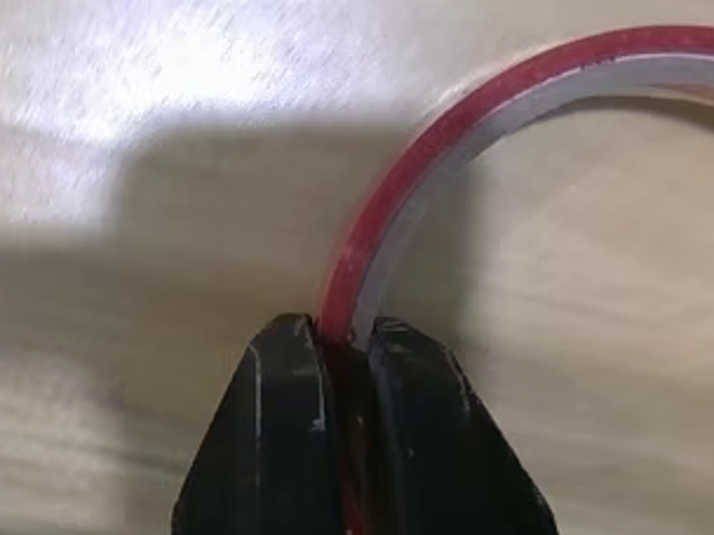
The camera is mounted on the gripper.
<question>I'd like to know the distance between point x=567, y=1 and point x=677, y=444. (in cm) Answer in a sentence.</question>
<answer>Point x=677, y=444 lies at a distance from point x=567, y=1 of about 7.1 centimetres.</answer>
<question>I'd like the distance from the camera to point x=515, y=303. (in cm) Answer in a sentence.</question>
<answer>In camera coordinates, point x=515, y=303 has a depth of 14.6 centimetres.</answer>
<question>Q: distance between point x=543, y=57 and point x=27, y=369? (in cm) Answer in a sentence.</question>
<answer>A string stretched from point x=543, y=57 to point x=27, y=369 would measure 8.7 centimetres.</answer>
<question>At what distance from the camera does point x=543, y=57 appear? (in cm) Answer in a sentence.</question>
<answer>From the lens, point x=543, y=57 is about 13.4 centimetres away.</answer>
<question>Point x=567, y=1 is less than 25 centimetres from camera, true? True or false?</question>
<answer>true</answer>
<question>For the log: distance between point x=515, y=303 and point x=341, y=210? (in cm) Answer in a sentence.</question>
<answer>The distance of point x=515, y=303 from point x=341, y=210 is about 3.0 centimetres.</answer>
